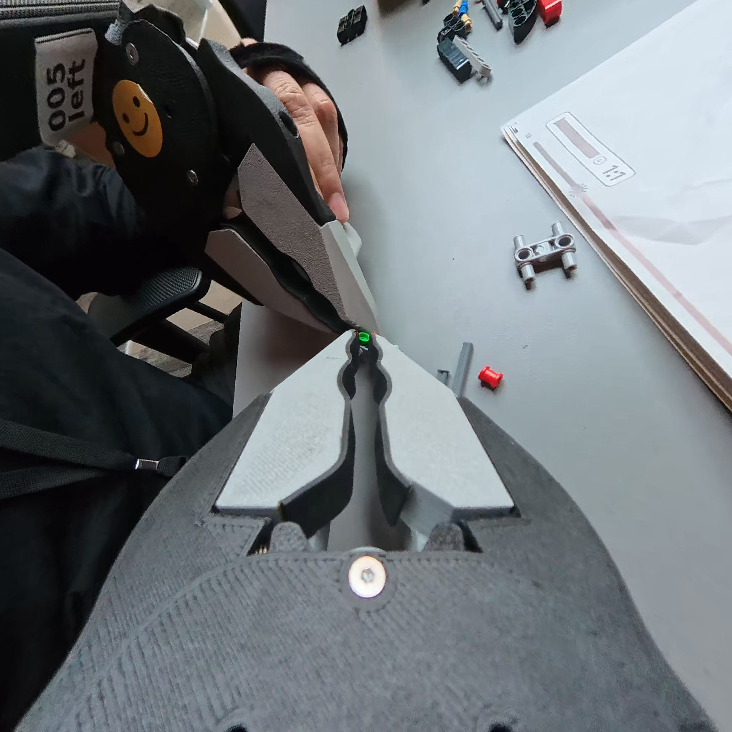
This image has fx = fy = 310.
Operator: Do you think the surface at (697, 347) or the surface at (555, 297) is closer to the camera?
Robot: The surface at (697, 347)
Operator: Do you think the surface at (198, 399) or the surface at (584, 71) is closer to the camera?
Robot: The surface at (584, 71)
Operator: Do you think the surface at (547, 188) or the surface at (426, 198) is closer to the camera?
Robot: The surface at (547, 188)
Operator: depth of the surface at (528, 511)
Robot: 2.5 in
